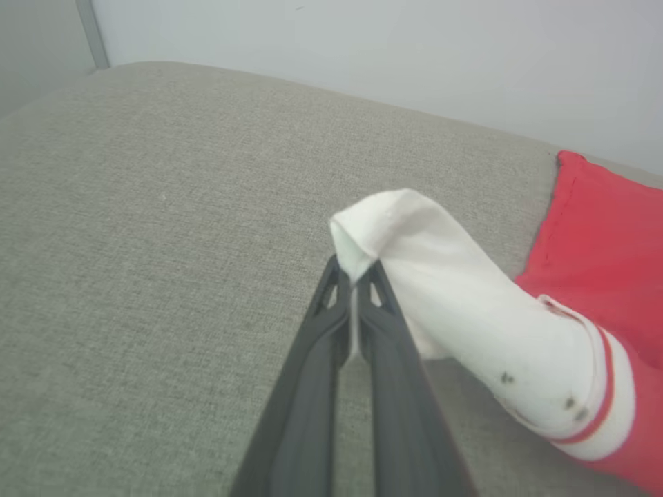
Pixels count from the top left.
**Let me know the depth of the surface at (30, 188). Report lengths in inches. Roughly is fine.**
9

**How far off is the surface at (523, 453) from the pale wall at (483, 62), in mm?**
527

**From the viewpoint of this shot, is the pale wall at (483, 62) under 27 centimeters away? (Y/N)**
N

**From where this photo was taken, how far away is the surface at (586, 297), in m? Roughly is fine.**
0.19

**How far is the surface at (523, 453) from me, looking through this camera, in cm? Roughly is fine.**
14

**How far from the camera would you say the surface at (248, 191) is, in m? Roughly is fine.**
0.24

